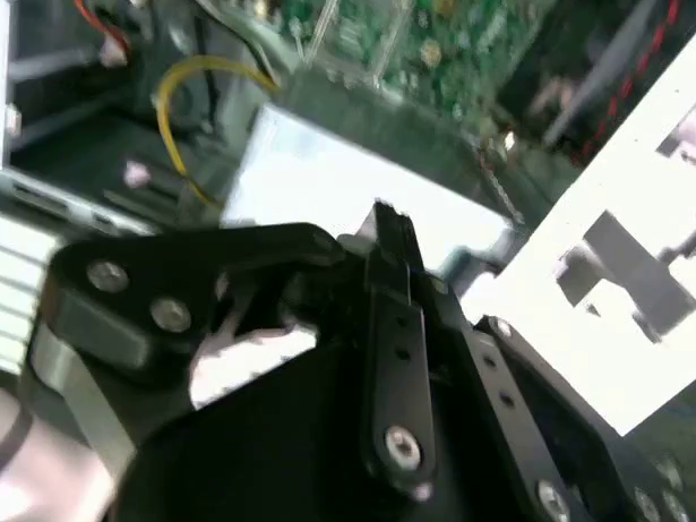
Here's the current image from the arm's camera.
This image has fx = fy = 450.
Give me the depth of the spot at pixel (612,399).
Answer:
about 0.511 m
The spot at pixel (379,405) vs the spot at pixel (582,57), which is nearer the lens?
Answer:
the spot at pixel (379,405)
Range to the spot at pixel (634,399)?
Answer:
about 0.509 m
